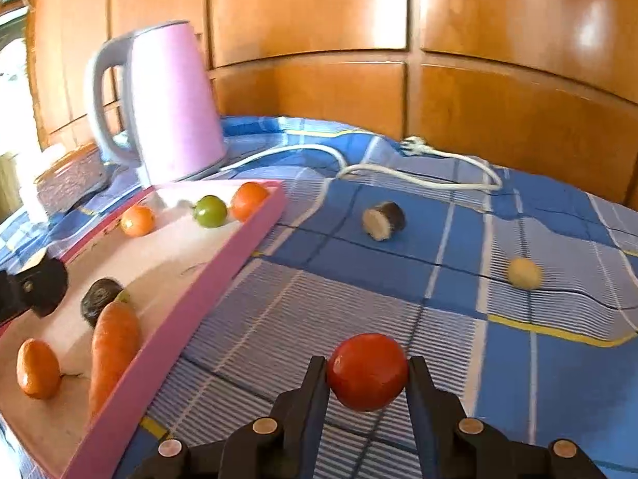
From the camera's angle, does the red tomato at (369,366) head right if it's pushed at the carrot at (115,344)?
no
Tap the carrot on its side farthest from the red tomato at (369,366). Does it scoot left or right as the camera sees it?
right
